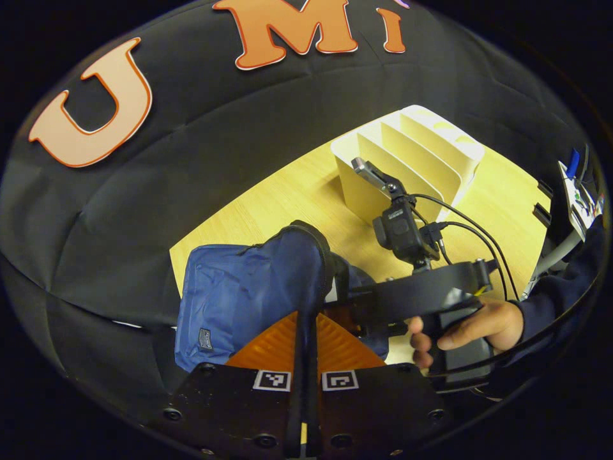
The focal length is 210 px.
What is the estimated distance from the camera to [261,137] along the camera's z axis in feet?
1.613

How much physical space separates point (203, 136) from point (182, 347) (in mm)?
524

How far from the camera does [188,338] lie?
0.296 m

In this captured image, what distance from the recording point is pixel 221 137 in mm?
422

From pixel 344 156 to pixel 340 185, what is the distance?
156mm

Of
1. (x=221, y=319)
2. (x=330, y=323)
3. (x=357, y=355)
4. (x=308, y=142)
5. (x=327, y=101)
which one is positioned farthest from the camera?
(x=308, y=142)

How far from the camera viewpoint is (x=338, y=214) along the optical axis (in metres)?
0.506

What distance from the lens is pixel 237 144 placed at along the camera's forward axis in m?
0.467

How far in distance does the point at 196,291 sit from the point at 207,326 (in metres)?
0.084

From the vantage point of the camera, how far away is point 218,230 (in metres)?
0.583

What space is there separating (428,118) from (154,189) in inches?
29.11

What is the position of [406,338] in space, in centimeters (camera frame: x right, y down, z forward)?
(19.7, 23.7, 30.9)

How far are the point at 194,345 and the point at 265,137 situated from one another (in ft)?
1.933

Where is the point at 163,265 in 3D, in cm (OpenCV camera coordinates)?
(-49.5, 13.7, 57.1)

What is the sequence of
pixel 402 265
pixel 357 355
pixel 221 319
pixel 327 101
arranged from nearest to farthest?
pixel 357 355, pixel 221 319, pixel 402 265, pixel 327 101

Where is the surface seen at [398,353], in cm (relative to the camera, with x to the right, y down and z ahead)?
(18.2, 26.9, 29.7)

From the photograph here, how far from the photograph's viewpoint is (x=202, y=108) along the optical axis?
324mm

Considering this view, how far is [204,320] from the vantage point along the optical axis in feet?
1.040

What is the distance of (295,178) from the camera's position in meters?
0.612

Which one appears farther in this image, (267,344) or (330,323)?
(330,323)

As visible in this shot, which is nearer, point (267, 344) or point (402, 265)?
point (267, 344)

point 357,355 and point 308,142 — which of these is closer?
point 357,355

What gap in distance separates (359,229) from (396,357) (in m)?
0.333
